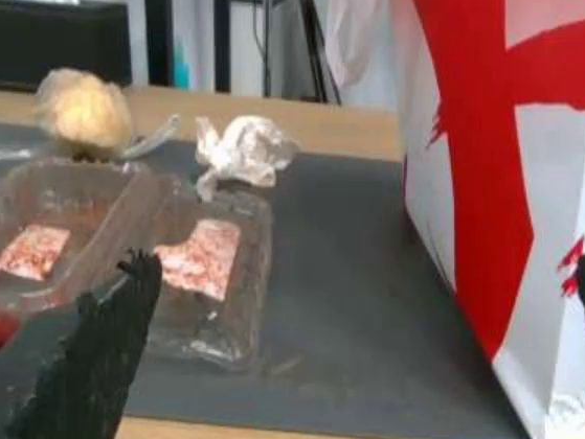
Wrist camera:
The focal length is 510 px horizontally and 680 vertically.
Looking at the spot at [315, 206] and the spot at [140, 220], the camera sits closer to the spot at [140, 220].
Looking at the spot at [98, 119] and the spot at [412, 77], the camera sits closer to the spot at [412, 77].
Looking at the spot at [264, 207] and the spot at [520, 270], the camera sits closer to the spot at [520, 270].
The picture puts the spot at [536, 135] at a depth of 23.2 centimetres.
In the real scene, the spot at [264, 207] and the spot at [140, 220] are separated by 11.6 centimetres, point to point.
